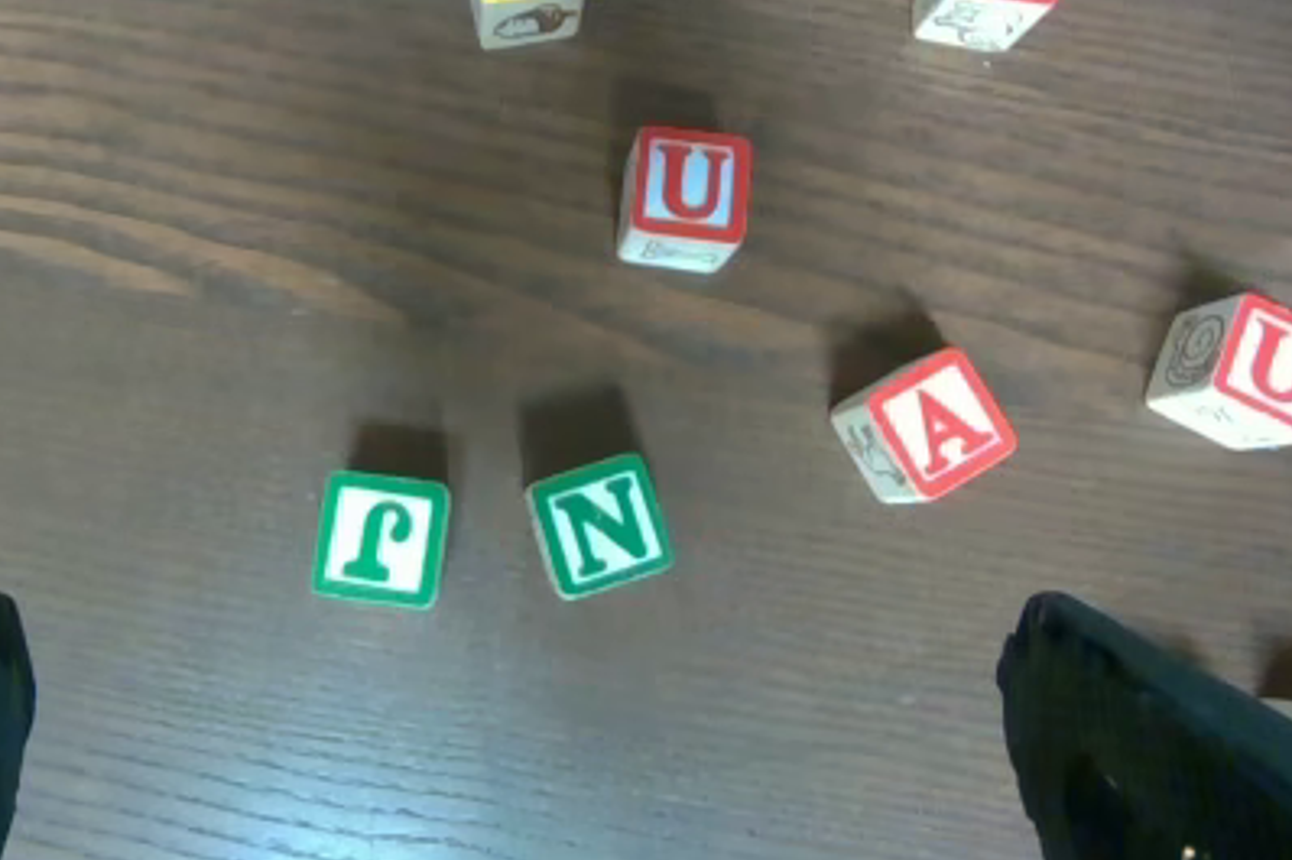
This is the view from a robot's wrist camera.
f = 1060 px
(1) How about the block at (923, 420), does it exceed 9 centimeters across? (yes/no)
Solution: no
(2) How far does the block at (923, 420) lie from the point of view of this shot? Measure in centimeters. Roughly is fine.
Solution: 27 centimeters
